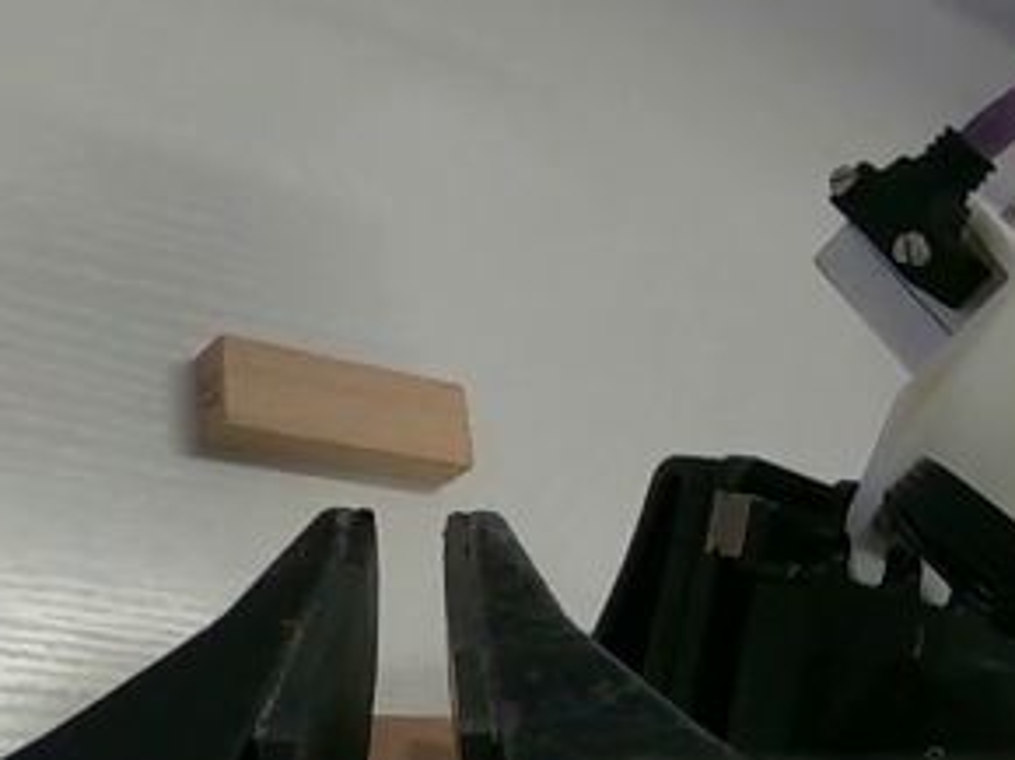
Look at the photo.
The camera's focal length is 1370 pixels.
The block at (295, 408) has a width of 0.027 metres.
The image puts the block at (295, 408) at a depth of 0.340 metres.
